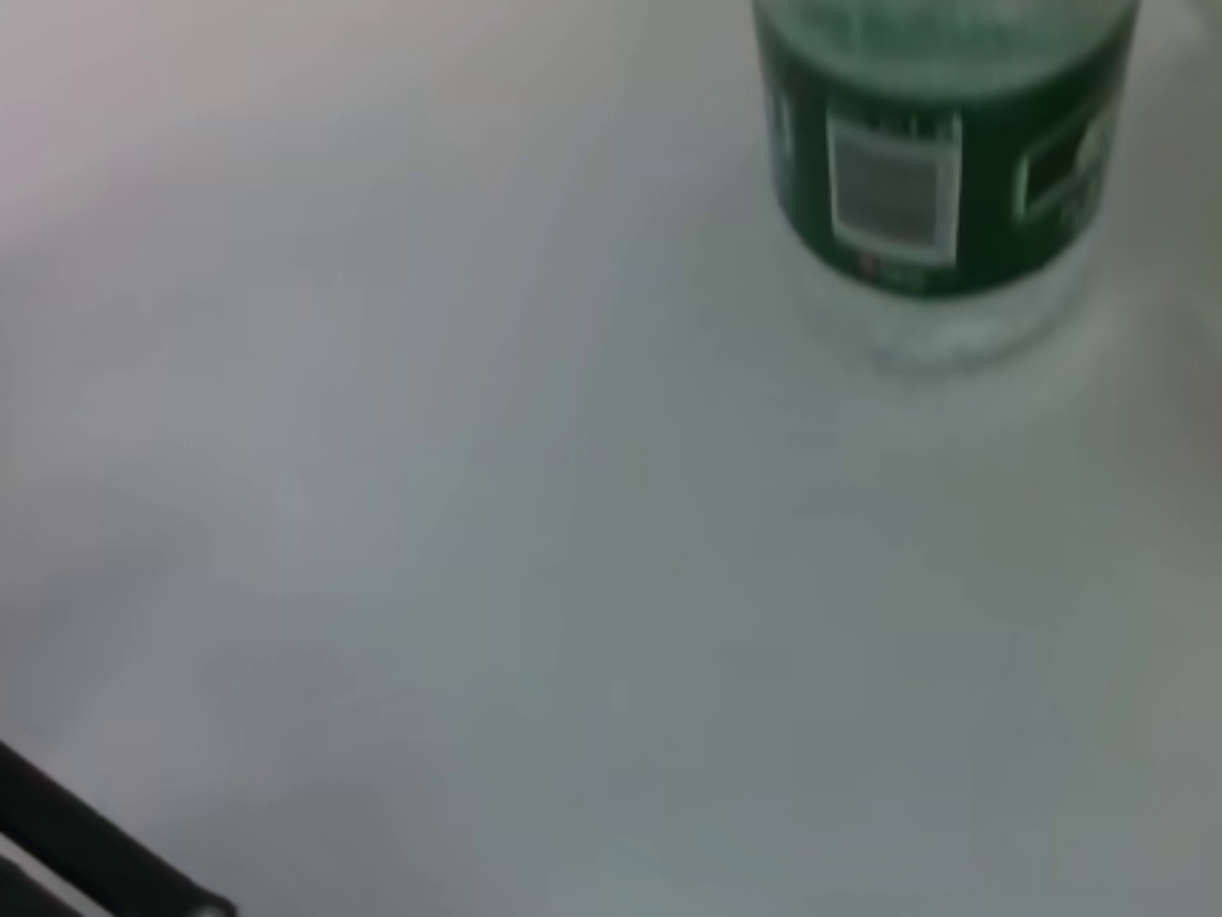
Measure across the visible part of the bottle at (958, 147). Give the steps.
Real size ≈ 5.5 cm
Edge pixels: (770, 147), (1113, 147)
Size in pixels = 1113 − 770 = 343 px
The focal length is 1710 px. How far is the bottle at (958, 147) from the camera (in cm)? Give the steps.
Distance = focal length × real size ÷ size in pixels = 1710 × 5.5 ÷ 343 = 27.4 cm
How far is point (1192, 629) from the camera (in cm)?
30.4
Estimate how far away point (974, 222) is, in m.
0.27
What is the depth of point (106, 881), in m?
0.21
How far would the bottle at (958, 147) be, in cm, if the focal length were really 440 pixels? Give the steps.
Distance = focal length × real size ÷ size in pixels = 440 × 5.5 ÷ 343 = 7.1 cm
